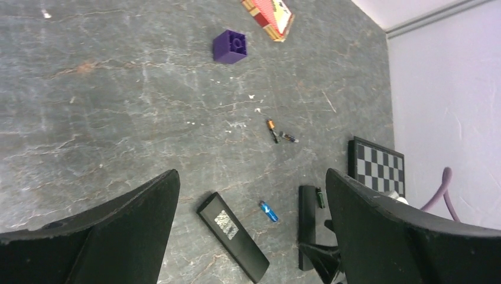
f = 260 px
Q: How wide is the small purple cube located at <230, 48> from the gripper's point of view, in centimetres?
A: 4.7 cm
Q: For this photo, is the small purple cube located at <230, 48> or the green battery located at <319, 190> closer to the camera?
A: The small purple cube is the nearer one.
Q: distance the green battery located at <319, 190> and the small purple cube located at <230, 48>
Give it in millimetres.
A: roughly 317 mm
